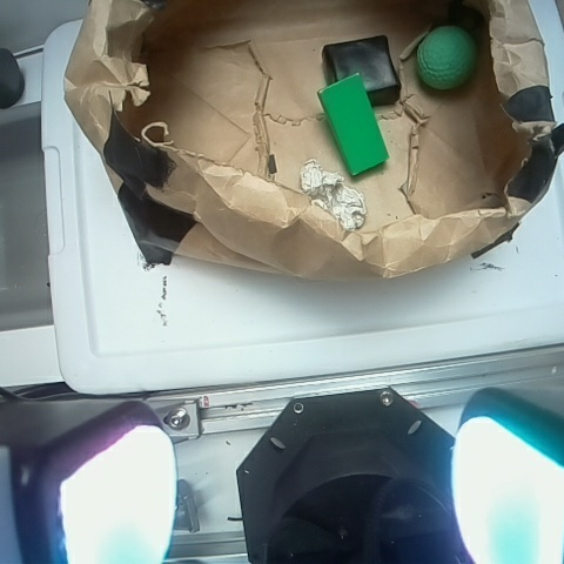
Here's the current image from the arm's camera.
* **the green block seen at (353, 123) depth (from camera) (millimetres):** 261
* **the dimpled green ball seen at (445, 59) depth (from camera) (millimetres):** 253
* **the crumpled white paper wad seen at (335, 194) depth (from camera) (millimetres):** 264
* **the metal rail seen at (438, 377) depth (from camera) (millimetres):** 275
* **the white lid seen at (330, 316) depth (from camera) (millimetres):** 277
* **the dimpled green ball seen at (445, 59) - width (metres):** 0.040
